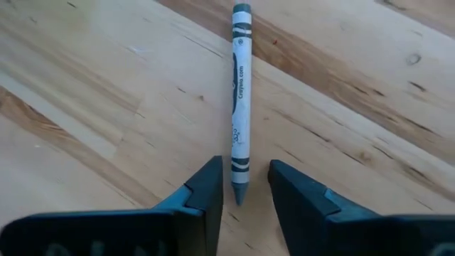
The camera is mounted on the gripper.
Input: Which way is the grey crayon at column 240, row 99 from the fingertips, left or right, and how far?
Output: Left: 0.7 cm.
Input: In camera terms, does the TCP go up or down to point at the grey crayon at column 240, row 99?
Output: Up.
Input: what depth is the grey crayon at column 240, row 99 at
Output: 8.9 cm.
